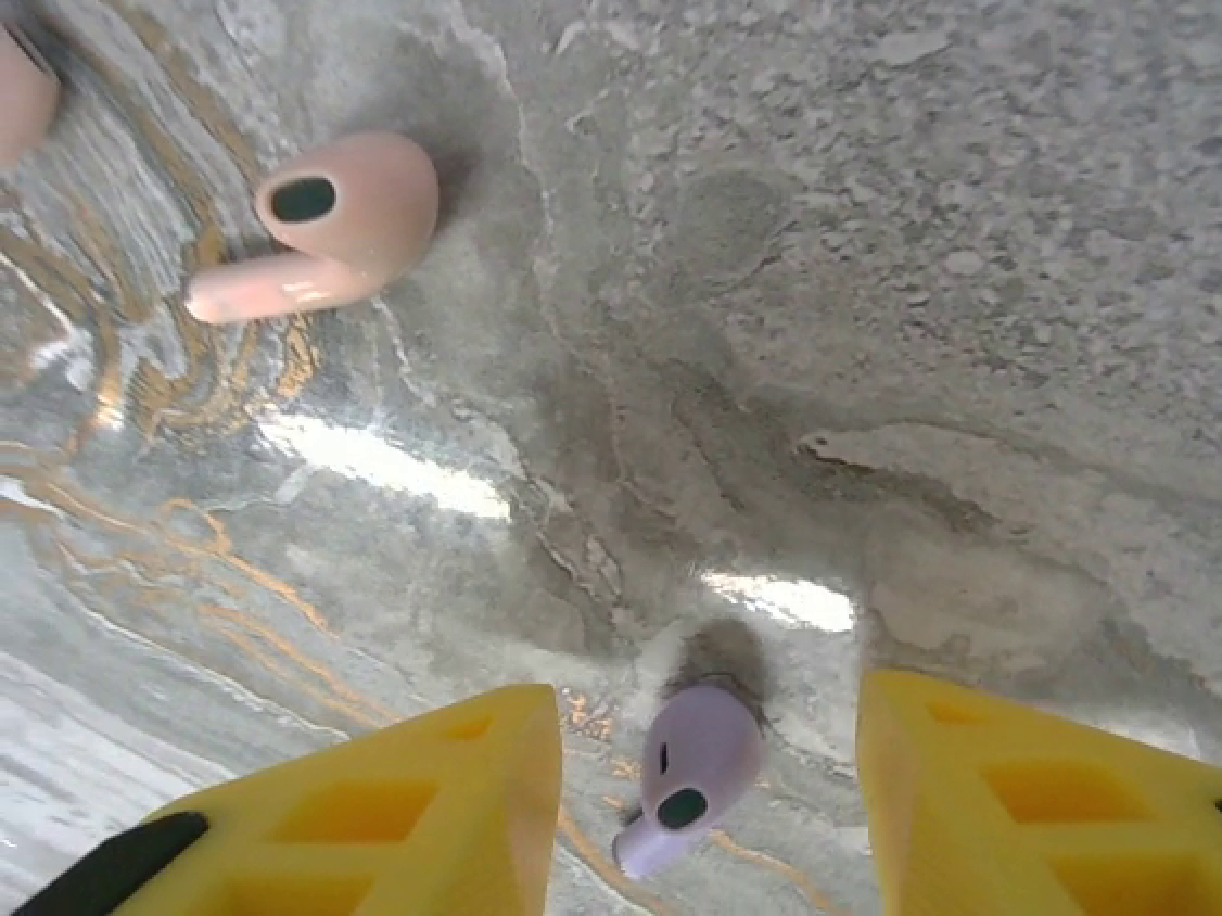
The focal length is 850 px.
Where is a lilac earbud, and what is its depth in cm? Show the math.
Position in the image: (702, 758)
Opposite edges: (646, 750), (718, 822)
Apparent size = √((718 - 646)² + (822 - 750)²) = 102 px
True size ≈ 1.1 cm
Depth = focal length · true size / apparent size = 850 · 1.1 / 102 = 9.2 cm
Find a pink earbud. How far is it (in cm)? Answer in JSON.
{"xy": [354, 205], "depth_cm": 7.3}
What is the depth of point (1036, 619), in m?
0.09
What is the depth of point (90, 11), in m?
0.08
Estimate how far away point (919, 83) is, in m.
0.08
